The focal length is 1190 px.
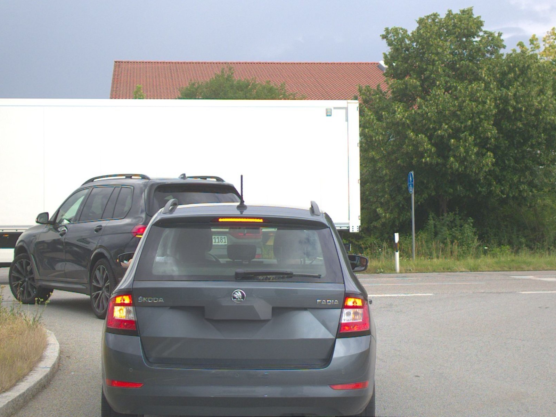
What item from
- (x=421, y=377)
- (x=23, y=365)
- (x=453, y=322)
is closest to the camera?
(x=23, y=365)

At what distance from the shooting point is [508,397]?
910cm

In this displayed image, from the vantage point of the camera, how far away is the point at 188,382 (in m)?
6.41

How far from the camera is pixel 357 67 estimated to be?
67.0 meters

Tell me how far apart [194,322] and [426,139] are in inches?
1245

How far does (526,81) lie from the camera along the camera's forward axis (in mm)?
38148

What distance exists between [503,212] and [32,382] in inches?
1304

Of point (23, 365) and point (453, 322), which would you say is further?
point (453, 322)

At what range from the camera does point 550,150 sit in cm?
3856

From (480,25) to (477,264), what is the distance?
11078mm

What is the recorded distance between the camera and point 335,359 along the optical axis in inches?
256

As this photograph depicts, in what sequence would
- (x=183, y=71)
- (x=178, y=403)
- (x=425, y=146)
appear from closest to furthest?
(x=178, y=403) < (x=425, y=146) < (x=183, y=71)

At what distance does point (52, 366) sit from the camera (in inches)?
385

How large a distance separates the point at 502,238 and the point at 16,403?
115 feet

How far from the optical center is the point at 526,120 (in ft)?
126

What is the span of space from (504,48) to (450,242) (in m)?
7.27

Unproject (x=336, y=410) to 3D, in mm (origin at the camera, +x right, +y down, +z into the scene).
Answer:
(318, 1097, 6515)

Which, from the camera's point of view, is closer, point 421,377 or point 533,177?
point 421,377

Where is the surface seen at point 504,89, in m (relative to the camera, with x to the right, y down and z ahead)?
(7.18, -3.73, 37.61)

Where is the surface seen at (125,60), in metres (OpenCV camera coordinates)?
(-8.52, -8.24, 66.82)

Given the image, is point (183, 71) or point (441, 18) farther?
point (183, 71)

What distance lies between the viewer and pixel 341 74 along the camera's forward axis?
64.6 m

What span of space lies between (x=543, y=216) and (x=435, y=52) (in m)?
8.25
